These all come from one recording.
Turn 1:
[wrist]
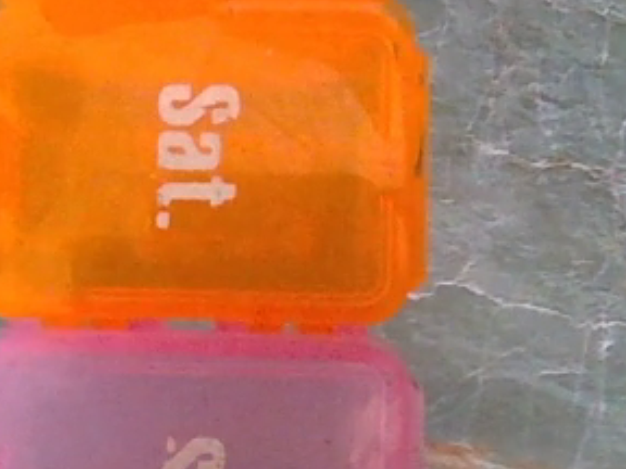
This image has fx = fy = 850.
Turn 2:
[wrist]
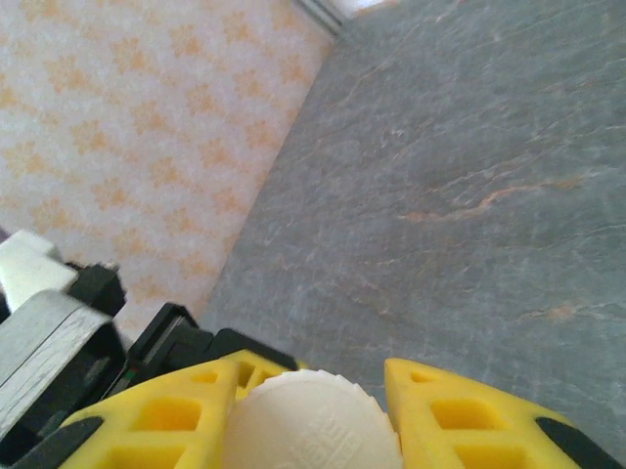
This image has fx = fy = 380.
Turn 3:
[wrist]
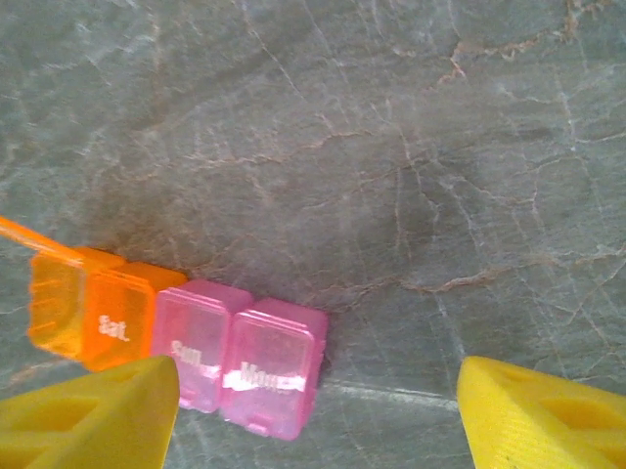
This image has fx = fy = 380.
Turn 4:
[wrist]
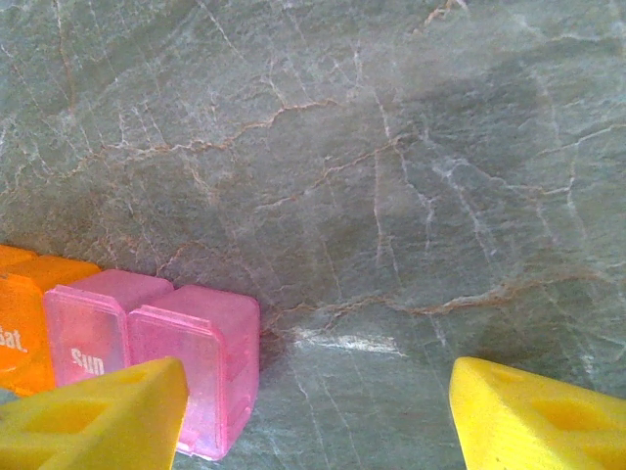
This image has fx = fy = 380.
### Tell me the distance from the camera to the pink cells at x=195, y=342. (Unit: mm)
92 mm

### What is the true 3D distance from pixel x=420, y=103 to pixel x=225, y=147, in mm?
50 mm

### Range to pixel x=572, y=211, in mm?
79 mm

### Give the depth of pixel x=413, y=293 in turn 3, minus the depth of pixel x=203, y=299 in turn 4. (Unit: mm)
22 mm

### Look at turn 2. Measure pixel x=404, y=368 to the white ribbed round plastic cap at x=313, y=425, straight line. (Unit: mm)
23 mm

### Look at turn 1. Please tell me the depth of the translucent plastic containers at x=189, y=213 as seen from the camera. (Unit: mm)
71 mm

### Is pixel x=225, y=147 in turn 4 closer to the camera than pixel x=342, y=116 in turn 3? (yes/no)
Yes

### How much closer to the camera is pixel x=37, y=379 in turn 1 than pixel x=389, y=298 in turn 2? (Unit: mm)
313 mm

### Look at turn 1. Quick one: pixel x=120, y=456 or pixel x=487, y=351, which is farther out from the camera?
Pixel x=487, y=351

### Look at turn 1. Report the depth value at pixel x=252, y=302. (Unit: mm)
71 mm

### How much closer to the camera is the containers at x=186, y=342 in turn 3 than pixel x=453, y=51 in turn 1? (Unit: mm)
41 mm

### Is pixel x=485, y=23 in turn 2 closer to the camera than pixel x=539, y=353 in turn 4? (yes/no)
No

